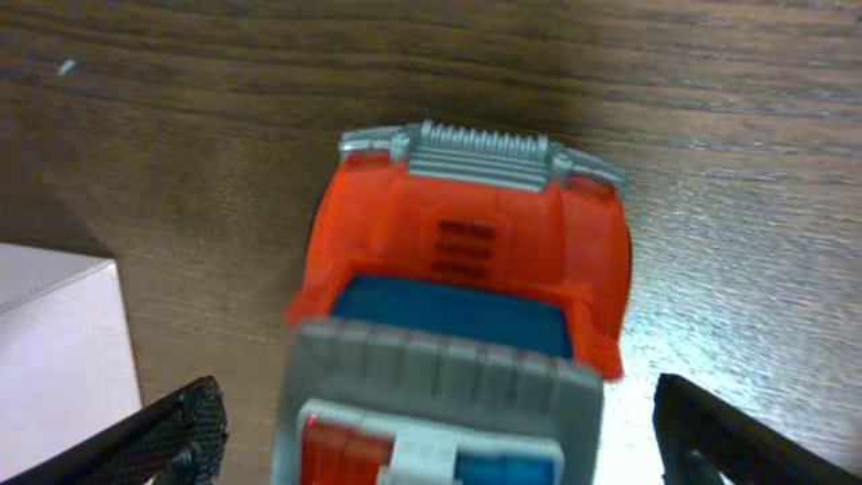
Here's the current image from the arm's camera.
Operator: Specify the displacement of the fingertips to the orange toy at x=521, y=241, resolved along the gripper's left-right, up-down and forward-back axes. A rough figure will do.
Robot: Right by 15 millimeters, up by 42 millimeters, back by 9 millimeters.
